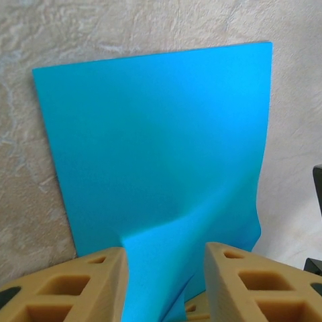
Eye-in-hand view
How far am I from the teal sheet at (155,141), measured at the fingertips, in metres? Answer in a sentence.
The distance separating the teal sheet at (155,141) from the fingertips is 0.041 metres.
